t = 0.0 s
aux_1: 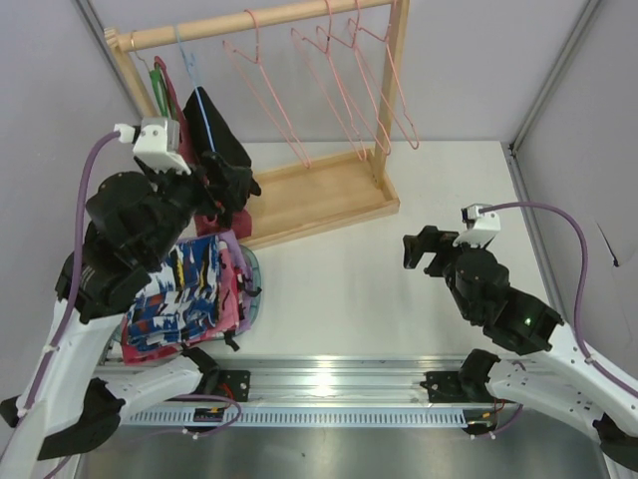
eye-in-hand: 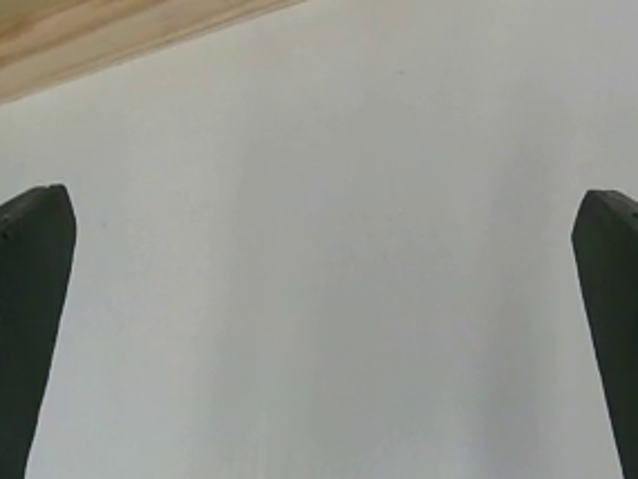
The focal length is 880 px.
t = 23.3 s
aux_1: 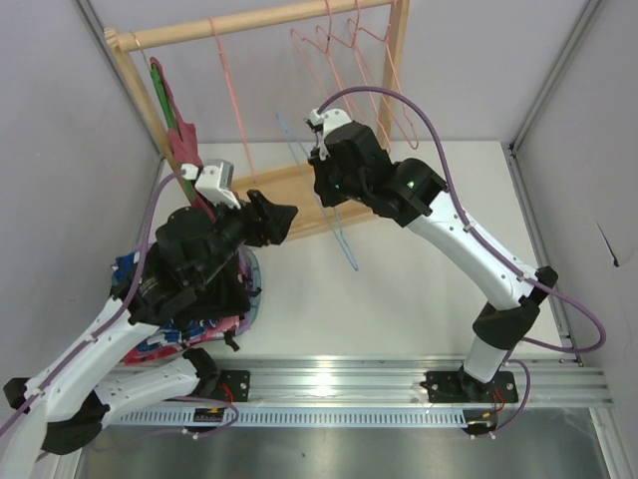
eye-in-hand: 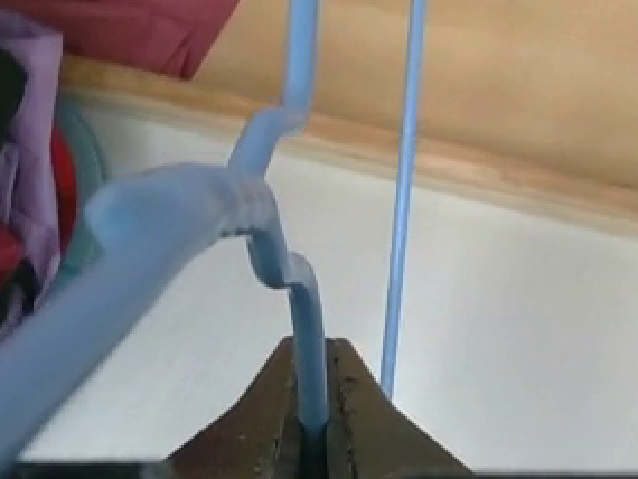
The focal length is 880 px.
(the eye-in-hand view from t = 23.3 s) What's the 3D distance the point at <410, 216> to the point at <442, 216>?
~18mm
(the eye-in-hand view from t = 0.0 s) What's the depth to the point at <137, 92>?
The depth is 506mm.
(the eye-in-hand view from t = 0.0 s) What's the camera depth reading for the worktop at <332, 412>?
Close to 410mm.
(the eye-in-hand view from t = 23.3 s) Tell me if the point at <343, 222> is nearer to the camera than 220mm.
Nope.
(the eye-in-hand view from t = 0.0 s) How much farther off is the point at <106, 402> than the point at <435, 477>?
About 67mm further away.
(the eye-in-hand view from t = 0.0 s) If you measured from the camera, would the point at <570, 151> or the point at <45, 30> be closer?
The point at <570, 151>.
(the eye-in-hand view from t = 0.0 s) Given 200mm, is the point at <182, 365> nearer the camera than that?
Nope.
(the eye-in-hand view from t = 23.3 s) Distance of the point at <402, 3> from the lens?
Roughly 524mm.
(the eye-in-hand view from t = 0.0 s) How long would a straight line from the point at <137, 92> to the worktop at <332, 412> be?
Straight line: 222mm.
